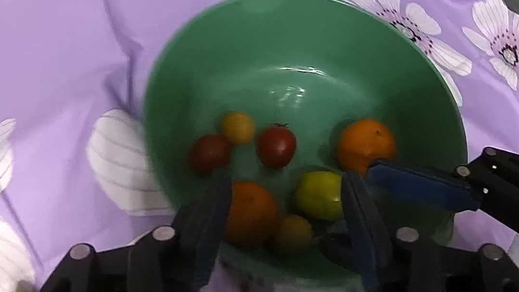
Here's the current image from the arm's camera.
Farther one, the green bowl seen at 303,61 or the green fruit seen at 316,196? The green bowl.
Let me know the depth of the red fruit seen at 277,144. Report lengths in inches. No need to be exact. 8 in.
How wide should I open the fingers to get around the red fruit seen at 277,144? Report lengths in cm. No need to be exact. 3 cm.
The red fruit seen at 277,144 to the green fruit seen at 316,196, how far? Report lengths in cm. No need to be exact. 5 cm.
